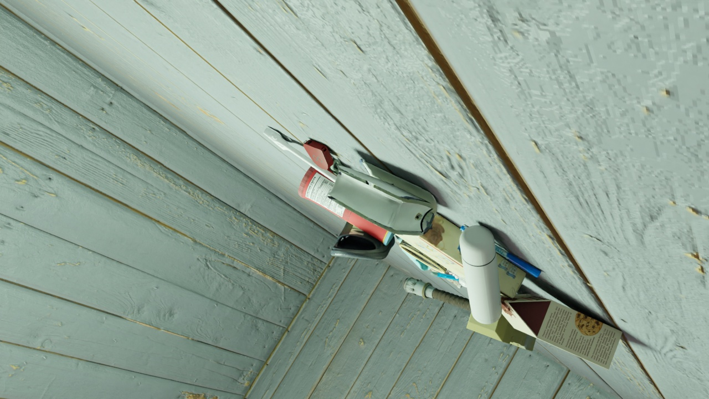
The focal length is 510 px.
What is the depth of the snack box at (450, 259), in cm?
94.3
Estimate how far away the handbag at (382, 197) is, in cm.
81.6
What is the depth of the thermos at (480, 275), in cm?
81.5
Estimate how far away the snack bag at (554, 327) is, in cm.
90.8
